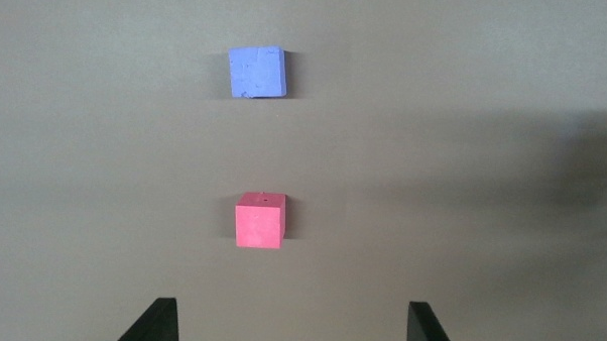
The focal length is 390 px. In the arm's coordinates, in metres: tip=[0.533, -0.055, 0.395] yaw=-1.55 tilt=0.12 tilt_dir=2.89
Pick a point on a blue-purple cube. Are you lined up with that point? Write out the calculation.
Blue-purple cube: at (257, 68)
Spot straight below the gripper: (319, 162)
Error right in the image ≈ -0.071 m
Error up in the image ≈ 0.128 m
Image right, in the arm's axes = (cos(yaw), sin(yaw)) = (cos(-1.55), sin(-1.55)) = (0.021, -1.000)
Image up, in the arm's axes = (-sin(yaw), cos(yaw)) = (1.000, 0.021)
Move = error right × image right + error up × image up = -0.071 × (0.021, -1.000) + 0.128 × (1.000, 0.021) = (0.127, 0.074) m
Goal = tip + move = (0.533, -0.055) + (0.127, 0.074) = (0.660, 0.019) m
Distance to move = √(0.127² + 0.074²) = 0.147 m
Lined up (within 0.02 m)? 0.147 ≥ 0.02, so no
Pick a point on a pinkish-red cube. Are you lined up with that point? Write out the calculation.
Pinkish-red cube: at (259, 209)
Spot straight below the gripper: (319, 162)
Error right in the image ≈ -0.079 m
Error up in the image ≈ -0.052 m
Image right, in the arm's axes = (cos(yaw), sin(yaw)) = (cos(-1.55), sin(-1.55)) = (0.021, -1.000)
Image up, in the arm's axes = (-sin(yaw), cos(yaw)) = (1.000, 0.021)
Move = error right × image right + error up × image up = -0.079 × (0.021, -1.000) + (-0.052) × (1.000, 0.021) = (-0.054, 0.078) m
Goal = tip + move = (0.533, -0.055) + (-0.054, 0.078) = (0.479, 0.023) m
Distance to move = √((-0.054)² + 0.078²) = 0.095 m
Lined up (within 0.02 m)? 0.095 ≥ 0.02, so no
